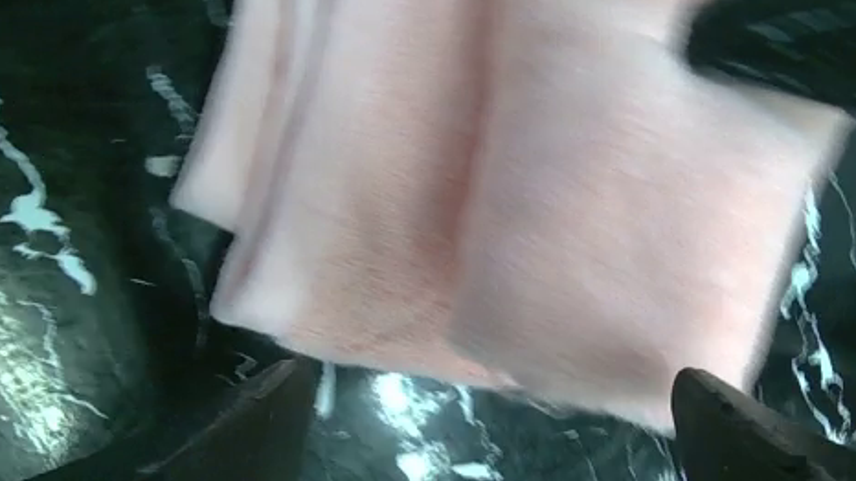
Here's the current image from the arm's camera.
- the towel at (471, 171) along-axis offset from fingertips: 5.7 cm
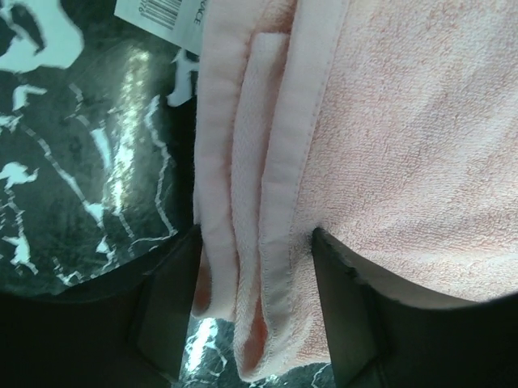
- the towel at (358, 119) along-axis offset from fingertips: 2.2 cm
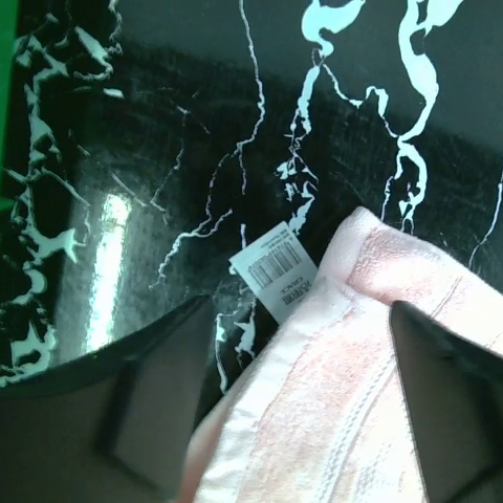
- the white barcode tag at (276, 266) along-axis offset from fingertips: 3.4 cm
